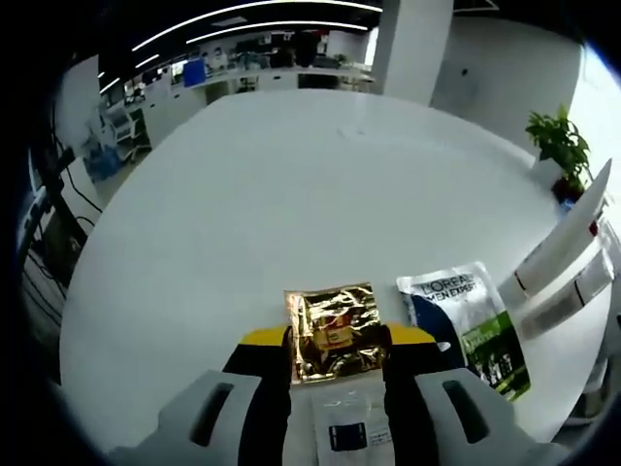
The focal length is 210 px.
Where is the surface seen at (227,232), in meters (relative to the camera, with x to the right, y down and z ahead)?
(-0.100, -0.007, 0.182)

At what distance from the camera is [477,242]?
205 mm

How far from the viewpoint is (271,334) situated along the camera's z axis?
89 mm

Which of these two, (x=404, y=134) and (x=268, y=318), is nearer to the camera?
(x=268, y=318)

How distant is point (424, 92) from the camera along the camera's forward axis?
75.85 inches

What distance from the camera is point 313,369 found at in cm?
10.4

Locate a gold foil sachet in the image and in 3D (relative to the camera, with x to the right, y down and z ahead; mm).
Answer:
[334, 330], at (2, 55, 116)

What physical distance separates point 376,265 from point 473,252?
12.4 cm

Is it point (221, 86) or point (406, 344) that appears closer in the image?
point (406, 344)

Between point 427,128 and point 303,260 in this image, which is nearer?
point 303,260

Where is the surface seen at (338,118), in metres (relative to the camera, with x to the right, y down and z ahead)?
(0.017, -0.280, 0.421)

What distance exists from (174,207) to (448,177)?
41.4 centimetres

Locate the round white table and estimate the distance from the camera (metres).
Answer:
(292, 184), 0.236 metres

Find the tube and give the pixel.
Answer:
(571,237)

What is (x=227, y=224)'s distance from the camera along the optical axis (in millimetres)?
188

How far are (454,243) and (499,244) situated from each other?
0.09 meters

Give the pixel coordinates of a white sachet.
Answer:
(347, 427)

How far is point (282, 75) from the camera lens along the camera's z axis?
1502 millimetres

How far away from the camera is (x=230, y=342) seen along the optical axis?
12.0 cm

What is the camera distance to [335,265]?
170mm

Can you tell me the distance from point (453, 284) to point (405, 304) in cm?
5.7
